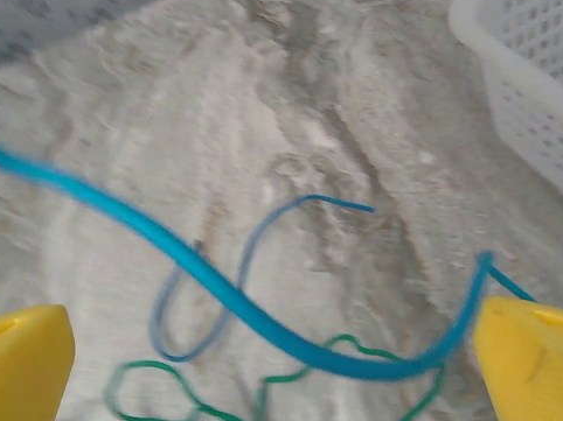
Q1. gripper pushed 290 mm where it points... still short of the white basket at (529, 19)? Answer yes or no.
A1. No.

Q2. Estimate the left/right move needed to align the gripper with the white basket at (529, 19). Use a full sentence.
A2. I need to move sideways to line up with the white basket at (529, 19), and the move is 16.5 cm right.

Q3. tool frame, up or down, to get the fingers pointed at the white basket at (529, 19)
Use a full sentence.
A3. For pointing at the white basket at (529, 19), the required vertical shift in the gripper frame is up.

